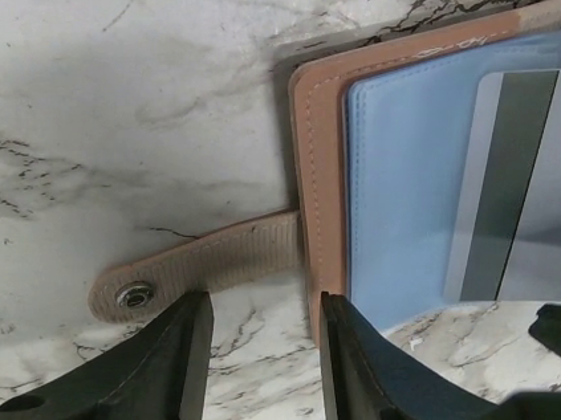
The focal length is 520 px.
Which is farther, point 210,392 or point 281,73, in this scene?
point 210,392

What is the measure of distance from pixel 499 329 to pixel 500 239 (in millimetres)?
77

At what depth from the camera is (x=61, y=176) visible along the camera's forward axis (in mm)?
116

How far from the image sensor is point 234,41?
11.1cm

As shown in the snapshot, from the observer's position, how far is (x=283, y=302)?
6.43 inches

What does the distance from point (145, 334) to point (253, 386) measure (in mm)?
87

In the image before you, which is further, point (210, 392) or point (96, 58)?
point (210, 392)

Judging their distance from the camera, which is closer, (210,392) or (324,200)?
(324,200)

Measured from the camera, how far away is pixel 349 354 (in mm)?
95

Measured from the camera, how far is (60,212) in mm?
120

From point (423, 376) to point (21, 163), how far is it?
0.091m

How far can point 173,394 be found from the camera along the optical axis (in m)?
0.098

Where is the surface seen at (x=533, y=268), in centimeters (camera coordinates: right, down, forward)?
(8.3, 1.9, 16.8)

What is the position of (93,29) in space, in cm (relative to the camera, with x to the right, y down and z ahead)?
(-3.6, -3.4, 10.1)

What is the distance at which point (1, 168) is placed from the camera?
0.110m

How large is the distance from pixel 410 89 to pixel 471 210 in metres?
0.049

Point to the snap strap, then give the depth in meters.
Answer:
(204,260), 0.142 meters

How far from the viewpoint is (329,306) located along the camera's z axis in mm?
130
